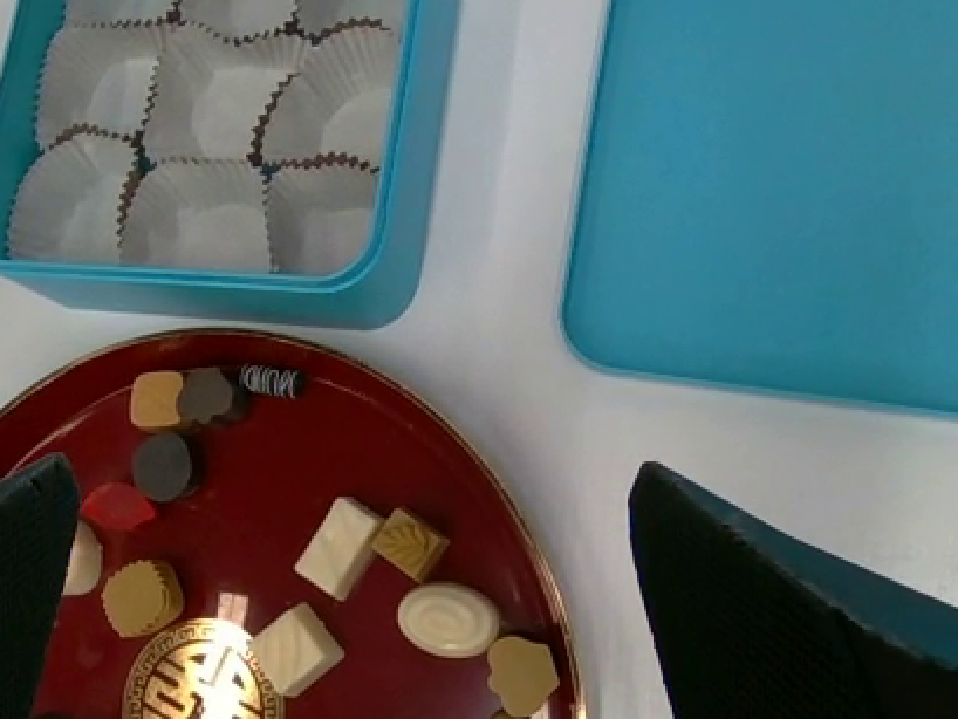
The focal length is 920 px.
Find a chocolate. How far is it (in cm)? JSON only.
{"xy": [338, 544], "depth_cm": 34.5}
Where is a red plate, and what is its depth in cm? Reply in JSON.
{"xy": [340, 427], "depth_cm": 36.9}
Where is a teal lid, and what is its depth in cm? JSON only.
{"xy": [856, 167], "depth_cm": 33.9}
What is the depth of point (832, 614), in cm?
8.7
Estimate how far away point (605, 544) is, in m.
0.335
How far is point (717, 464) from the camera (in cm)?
33.0
